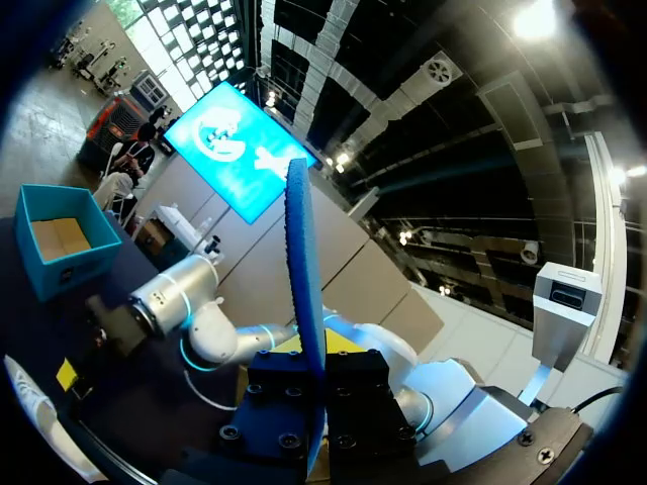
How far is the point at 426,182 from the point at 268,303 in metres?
4.81

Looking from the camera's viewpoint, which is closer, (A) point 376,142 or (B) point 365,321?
(B) point 365,321

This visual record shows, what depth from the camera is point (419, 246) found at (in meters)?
7.29

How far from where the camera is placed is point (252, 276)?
6.810ft

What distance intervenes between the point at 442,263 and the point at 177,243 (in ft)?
24.98

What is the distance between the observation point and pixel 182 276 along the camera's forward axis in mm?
327

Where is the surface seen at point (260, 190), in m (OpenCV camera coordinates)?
(-0.417, -0.387, 1.374)

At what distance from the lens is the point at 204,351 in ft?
0.94

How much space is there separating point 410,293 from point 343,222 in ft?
3.69

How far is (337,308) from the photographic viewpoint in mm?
2192

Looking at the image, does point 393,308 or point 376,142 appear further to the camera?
point 376,142

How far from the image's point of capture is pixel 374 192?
21.513 feet

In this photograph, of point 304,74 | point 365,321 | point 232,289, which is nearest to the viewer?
point 232,289

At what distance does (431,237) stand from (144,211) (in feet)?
24.26

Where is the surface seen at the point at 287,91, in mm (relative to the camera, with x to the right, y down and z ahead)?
(-1151, -5242, 5722)

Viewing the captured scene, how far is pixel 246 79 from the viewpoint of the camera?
18.414 ft

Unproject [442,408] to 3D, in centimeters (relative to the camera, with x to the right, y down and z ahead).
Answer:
(27.0, 36.1, 31.8)

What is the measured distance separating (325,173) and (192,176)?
5860mm

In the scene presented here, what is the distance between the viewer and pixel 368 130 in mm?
4967

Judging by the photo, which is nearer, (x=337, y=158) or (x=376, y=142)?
(x=376, y=142)

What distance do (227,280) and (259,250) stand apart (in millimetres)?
470

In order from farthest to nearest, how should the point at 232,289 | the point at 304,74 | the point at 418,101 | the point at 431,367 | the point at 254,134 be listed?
the point at 304,74 → the point at 418,101 → the point at 232,289 → the point at 254,134 → the point at 431,367

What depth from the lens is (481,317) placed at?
2.01 m
